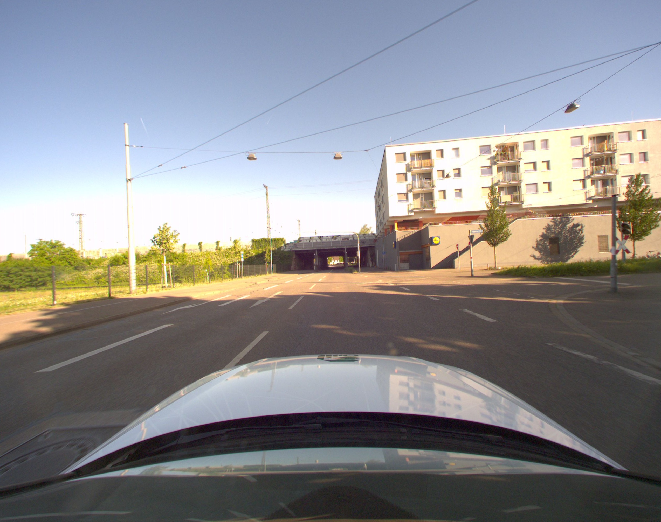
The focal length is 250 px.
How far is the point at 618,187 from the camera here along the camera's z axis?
3139 centimetres

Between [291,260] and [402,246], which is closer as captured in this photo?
[402,246]

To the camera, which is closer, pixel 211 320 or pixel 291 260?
pixel 211 320

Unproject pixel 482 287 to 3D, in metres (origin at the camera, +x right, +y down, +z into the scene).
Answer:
(7.58, 1.29, 12.42)

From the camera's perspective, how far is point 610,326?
5.26 m

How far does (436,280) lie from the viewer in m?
17.2

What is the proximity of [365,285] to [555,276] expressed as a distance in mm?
11727

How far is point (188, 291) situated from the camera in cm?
1798

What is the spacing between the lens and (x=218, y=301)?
40.6 ft

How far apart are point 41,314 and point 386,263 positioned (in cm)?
3964

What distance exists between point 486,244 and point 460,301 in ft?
83.9

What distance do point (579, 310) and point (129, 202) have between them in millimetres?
21085

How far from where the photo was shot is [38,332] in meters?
7.06

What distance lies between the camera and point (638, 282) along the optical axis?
11843 mm

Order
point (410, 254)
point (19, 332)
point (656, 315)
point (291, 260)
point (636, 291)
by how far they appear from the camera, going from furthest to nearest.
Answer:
1. point (291, 260)
2. point (410, 254)
3. point (636, 291)
4. point (19, 332)
5. point (656, 315)

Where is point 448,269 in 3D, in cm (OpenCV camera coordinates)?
(1430, 96, 3005)

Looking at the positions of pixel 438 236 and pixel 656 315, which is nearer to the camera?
pixel 656 315

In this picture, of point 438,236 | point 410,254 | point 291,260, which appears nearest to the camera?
point 438,236

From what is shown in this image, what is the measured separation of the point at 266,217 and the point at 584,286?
6616cm

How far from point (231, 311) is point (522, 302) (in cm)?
987

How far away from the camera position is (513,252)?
2970 cm

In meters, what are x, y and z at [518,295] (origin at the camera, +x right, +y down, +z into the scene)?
(7.33, 1.32, 9.66)

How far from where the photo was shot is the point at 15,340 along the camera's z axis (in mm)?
6424
